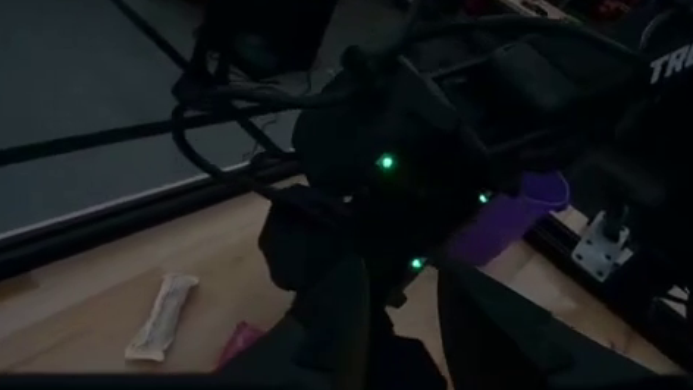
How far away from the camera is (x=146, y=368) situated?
31.8 cm

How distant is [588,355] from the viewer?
0.062 meters

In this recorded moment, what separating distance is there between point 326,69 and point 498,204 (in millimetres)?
2352

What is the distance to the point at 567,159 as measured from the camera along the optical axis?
9.99 inches

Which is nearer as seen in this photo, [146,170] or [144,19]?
[146,170]

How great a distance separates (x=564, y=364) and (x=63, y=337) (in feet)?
1.113

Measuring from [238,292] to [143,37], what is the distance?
218.6cm

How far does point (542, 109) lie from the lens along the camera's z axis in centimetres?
23.8

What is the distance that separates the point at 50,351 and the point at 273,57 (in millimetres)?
2248

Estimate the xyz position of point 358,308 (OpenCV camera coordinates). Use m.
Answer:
(0.002, 0.020, 0.082)

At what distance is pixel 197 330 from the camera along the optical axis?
13.92 inches

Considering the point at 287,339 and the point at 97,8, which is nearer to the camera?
the point at 287,339

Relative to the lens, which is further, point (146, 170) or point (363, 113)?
point (146, 170)

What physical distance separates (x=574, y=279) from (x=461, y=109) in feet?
1.438

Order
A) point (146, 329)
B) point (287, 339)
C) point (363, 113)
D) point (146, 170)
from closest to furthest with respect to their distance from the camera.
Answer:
point (287, 339) < point (363, 113) < point (146, 329) < point (146, 170)

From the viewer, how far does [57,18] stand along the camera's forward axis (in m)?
2.086

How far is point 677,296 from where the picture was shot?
0.555 metres

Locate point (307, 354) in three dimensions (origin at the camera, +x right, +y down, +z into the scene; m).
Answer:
(-0.005, 0.021, 0.063)

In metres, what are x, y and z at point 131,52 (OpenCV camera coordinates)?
(-0.941, -0.628, 2.113)

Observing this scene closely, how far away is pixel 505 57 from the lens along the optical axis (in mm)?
258

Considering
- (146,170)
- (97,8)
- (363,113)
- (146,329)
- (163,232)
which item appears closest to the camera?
(363,113)

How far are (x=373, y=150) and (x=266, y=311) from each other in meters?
0.218

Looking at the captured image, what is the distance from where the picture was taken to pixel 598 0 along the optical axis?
2.901m
